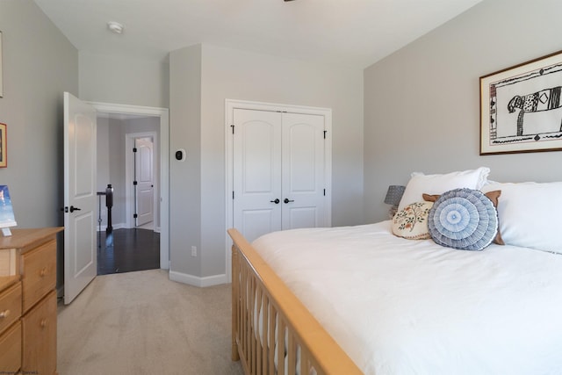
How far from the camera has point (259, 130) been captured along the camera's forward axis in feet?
10.4

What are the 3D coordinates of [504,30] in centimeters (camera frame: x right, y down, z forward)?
(167, -117, 207)

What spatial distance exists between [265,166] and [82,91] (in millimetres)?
2193

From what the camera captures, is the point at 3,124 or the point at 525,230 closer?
the point at 525,230

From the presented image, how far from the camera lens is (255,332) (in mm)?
1277

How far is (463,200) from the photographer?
1.57m

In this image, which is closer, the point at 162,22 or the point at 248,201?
the point at 162,22

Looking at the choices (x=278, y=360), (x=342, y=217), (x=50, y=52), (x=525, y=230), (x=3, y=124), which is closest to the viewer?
(x=278, y=360)

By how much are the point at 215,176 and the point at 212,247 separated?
0.77 m

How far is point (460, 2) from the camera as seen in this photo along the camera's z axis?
222 cm

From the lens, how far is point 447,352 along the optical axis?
684mm

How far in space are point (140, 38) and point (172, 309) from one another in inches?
103

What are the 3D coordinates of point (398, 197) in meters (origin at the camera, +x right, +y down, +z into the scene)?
(1.15, 0.10, 2.73)

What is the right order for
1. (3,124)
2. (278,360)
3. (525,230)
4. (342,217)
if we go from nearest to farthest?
(278,360) → (525,230) → (3,124) → (342,217)

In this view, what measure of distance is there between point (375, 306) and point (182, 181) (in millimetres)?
2653

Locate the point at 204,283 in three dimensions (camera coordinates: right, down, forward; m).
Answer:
(-0.82, 1.02, 2.96)

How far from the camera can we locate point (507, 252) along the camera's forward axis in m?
1.35

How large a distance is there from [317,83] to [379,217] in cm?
181

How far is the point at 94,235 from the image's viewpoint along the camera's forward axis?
311cm

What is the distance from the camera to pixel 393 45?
2943 mm

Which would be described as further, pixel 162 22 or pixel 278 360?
pixel 162 22

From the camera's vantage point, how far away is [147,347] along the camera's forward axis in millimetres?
1900

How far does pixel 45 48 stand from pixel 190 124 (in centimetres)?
130
